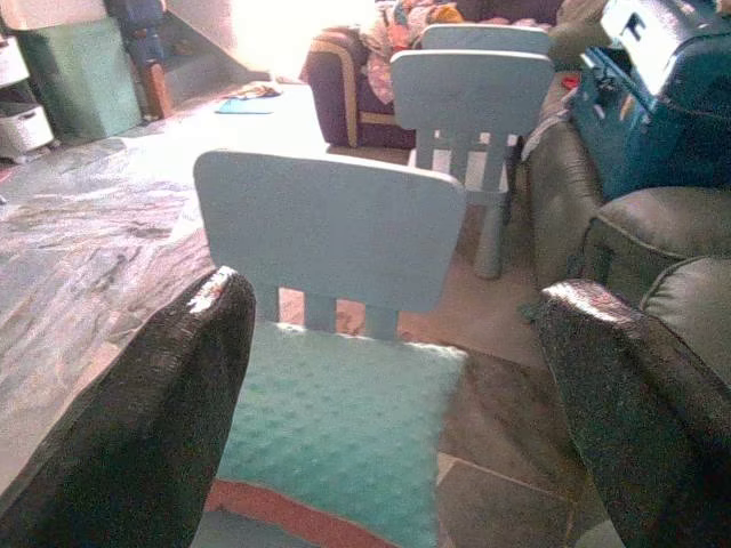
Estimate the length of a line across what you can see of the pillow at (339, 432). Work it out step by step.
Physical span ≈ 21.0 cm
Edges: (326, 511), (355, 337)
Span in pixels = √((355 − 326)² + (511 − 337)²) = 176 px
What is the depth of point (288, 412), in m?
0.499
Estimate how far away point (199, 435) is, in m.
0.072
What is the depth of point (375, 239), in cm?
60.4
